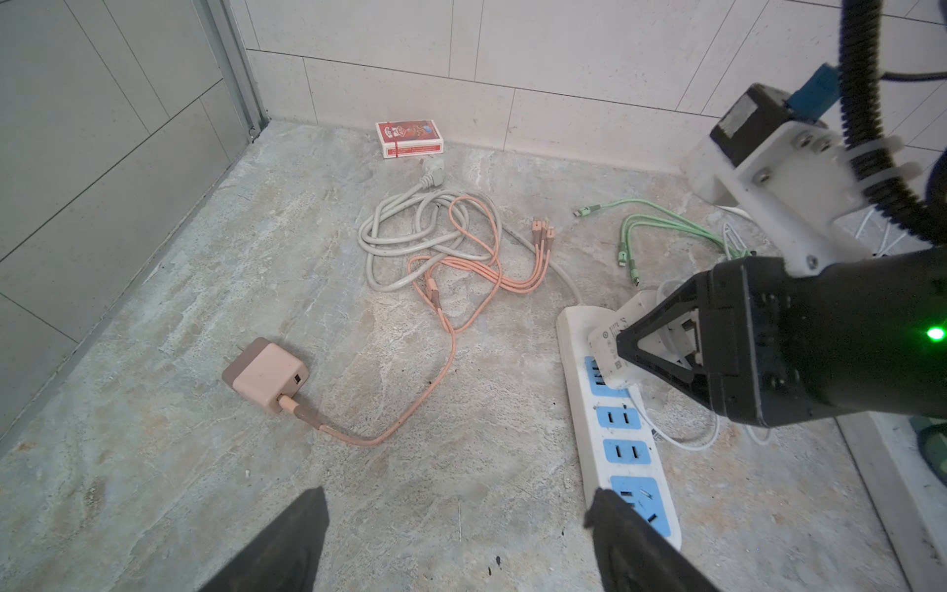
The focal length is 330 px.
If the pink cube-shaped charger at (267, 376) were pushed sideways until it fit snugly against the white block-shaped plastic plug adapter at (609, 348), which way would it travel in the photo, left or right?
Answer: right
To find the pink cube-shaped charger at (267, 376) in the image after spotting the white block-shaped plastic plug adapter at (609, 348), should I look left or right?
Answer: left
